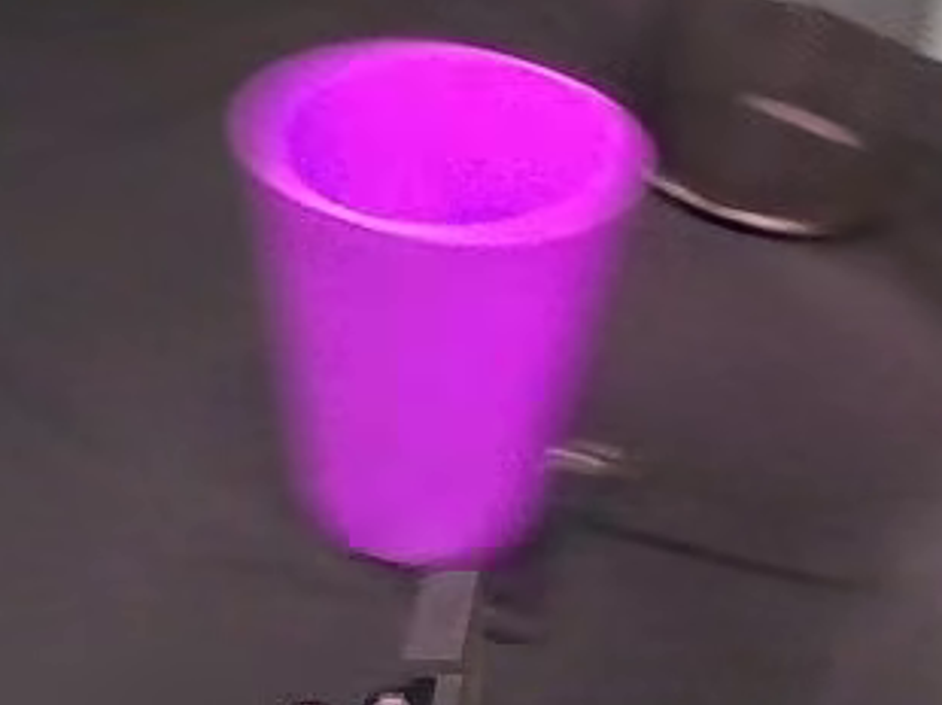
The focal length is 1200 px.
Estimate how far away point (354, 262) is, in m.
0.178
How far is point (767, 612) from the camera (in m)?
0.235
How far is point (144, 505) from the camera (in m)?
0.229
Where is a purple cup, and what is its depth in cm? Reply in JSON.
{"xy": [442, 189], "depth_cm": 23.0}
